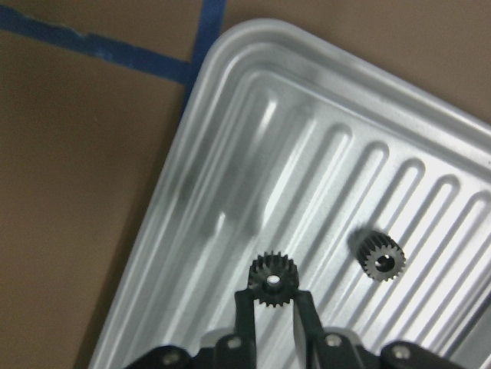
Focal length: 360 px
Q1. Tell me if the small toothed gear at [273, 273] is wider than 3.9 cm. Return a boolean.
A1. False

